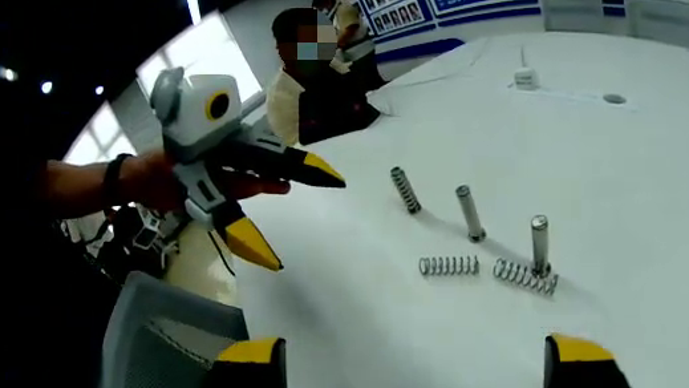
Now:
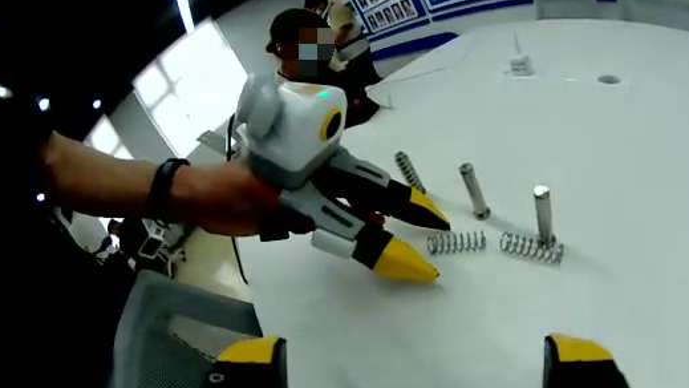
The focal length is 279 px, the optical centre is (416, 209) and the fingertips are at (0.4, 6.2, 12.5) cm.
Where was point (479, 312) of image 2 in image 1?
[469, 338]
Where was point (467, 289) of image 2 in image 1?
[459, 311]
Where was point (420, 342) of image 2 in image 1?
[412, 354]
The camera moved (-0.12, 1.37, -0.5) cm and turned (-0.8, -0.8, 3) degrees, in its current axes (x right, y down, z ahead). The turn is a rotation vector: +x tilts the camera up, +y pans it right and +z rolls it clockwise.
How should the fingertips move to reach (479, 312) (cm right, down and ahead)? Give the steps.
Match in image 1: (469, 338)
Lens distortion: too large to triangulate
Estimated depth: about 19.1 cm
Right of the camera: about 4.6 cm
Down from the camera: about 7.6 cm
Offset = (right, down, depth) - fingertips = (4.6, 7.6, 19.1) - (0.4, 6.2, 12.5) = (4.2, 1.4, 6.6) cm
Between the fingers? no
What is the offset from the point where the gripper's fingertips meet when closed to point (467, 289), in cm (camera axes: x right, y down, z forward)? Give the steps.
Match in image 1: (459, 311)
Lens distortion: too large to triangulate
Estimated depth: about 21.0 cm
Right of the camera: about 4.0 cm
Down from the camera: about 6.2 cm
Offset = (right, down, depth) - fingertips = (4.0, 6.2, 21.0) - (0.4, 6.2, 12.5) = (3.6, 0.0, 8.5) cm
Between the fingers? no
